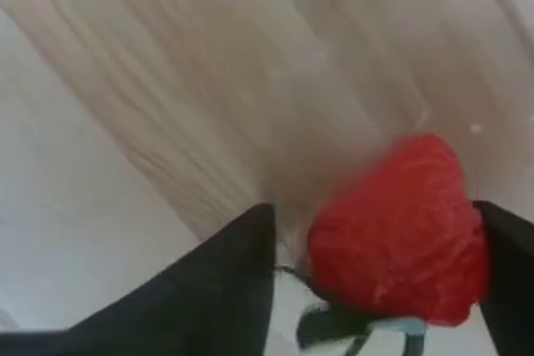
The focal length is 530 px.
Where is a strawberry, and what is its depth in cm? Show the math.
Position in the image: (397, 238)
Edge pixels: (309, 260), (482, 296)
Size in pixels = √((482 - 309)² + (296 - 260)²) = 177 px
Actual size ≈ 3.1 cm
Depth = focal length × actual size / size in pixels = 530 × 3.1 / 177 = 9.3 cm
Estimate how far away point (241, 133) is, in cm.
10.4
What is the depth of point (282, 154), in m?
0.106
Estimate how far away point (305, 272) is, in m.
0.113
